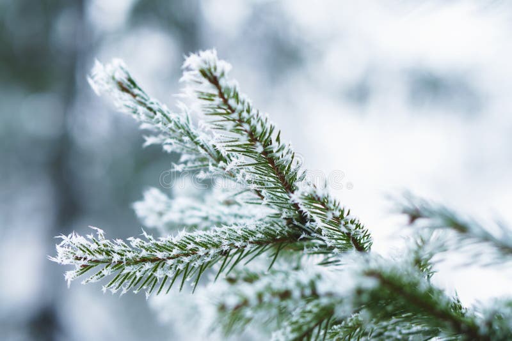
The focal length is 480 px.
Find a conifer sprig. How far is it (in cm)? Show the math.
Pixel: (167, 254)
Opposite edges: (52, 260), (297, 237)
Span in pixels = sqrt((297 - 52)^2 + (260 - 237)^2) = 246 px
Physical span: about 10.0 cm
Distance from the camera = focal length * physical span / span in pixels = 480 * 10.0 / 246 = 19.5 cm
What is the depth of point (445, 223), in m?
0.159
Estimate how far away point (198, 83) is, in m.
0.169
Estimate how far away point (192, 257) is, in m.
0.196
